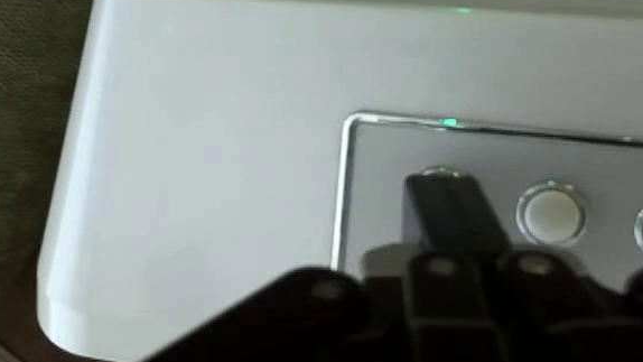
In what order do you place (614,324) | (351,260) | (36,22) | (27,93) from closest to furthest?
(614,324)
(351,260)
(36,22)
(27,93)

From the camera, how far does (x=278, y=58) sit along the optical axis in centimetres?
20.1

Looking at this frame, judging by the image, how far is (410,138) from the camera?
19.6 centimetres

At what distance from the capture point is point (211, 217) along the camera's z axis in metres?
0.21

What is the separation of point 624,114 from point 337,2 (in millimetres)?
70

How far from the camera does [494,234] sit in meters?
0.14

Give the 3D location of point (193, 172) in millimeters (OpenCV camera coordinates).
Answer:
(-33, -2, 212)

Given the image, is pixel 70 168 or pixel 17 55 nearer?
pixel 70 168

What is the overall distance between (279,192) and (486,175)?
0.167 feet

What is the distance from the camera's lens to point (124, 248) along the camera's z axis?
220 millimetres

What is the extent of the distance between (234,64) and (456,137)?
5.8cm

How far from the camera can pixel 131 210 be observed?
0.22 m

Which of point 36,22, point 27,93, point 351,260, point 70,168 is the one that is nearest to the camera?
point 351,260

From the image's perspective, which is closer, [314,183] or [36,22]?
[314,183]

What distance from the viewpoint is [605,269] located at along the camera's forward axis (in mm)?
190

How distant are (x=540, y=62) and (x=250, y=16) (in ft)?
0.23

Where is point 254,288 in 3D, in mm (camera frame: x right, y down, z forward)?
(-17, 27, 211)

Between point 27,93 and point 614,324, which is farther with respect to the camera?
point 27,93

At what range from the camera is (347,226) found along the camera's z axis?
20.3 centimetres

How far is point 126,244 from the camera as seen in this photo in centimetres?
21.9

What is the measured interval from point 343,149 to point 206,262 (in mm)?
48

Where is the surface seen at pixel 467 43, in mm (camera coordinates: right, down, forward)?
(34, -32, 189)

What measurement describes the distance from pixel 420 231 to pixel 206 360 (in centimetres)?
5.7
